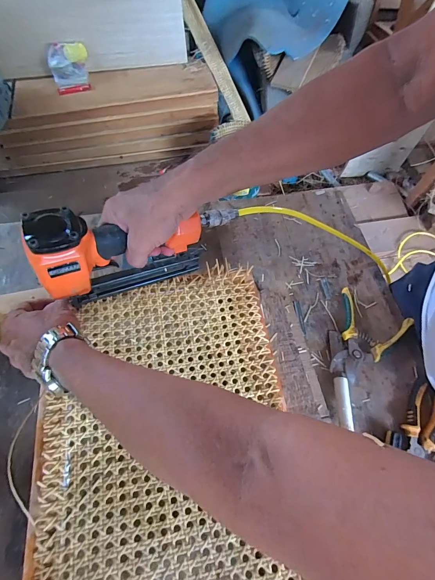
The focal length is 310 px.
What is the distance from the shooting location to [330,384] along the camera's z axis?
538 mm

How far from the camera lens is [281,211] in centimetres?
47.8

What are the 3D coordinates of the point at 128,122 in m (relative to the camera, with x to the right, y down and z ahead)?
(-0.478, -0.898, 1.646)

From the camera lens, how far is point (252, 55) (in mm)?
1671

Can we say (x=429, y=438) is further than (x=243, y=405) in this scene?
Yes

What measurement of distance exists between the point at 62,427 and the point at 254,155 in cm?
37.3

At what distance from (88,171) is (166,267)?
1.609m

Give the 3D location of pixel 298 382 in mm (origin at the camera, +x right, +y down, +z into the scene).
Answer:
(120, 138, 457)

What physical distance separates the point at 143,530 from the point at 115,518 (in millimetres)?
33

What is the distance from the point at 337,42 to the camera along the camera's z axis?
1.705 meters

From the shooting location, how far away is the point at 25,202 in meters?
1.610

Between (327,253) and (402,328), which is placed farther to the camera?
(327,253)

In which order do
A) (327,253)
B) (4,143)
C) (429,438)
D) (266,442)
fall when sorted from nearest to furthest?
(266,442), (429,438), (327,253), (4,143)

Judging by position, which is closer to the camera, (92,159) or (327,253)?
(327,253)

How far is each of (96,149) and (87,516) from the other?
1.794 meters

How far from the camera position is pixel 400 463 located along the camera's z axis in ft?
0.467

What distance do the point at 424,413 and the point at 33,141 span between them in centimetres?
195.1

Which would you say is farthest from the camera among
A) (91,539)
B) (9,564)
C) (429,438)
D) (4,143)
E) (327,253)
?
(4,143)

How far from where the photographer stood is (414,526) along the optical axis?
120 mm

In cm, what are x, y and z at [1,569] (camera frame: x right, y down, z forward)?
(-28.9, 37.4, 41.1)

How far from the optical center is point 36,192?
5.297ft

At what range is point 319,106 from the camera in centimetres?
27.9

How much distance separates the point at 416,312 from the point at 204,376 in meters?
0.398
